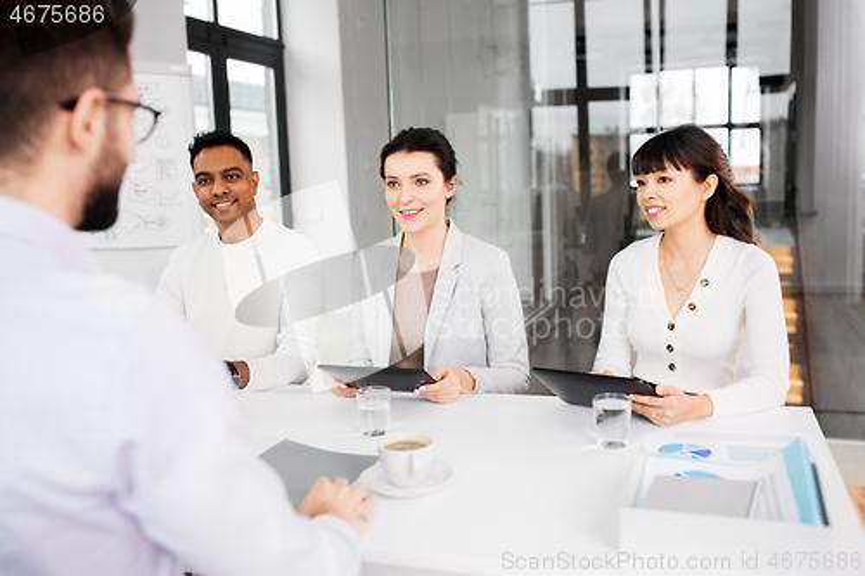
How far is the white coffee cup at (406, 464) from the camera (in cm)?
121.8
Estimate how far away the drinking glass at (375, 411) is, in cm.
161.6
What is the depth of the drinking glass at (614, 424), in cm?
145.3
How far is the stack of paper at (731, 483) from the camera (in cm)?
108.4
